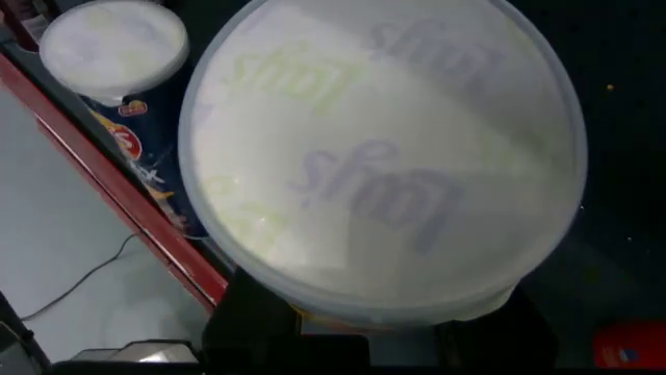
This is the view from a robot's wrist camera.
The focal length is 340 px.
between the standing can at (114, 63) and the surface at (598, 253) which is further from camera Between the standing can at (114, 63) and the surface at (598, 253), the one lying at greater depth is the surface at (598, 253).
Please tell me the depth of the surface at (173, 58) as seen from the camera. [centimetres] Looking through the camera, the surface at (173, 58) is about 16.7 centimetres away.
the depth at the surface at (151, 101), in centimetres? Relative to the camera, the surface at (151, 101) sits at a depth of 17.3 centimetres.
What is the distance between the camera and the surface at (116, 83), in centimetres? The surface at (116, 83) sits 15.9 centimetres from the camera.
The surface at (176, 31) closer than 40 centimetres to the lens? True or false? true
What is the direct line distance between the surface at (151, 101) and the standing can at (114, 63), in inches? The actual distance between the surface at (151, 101) and the standing can at (114, 63) is close to 0.9 inches.
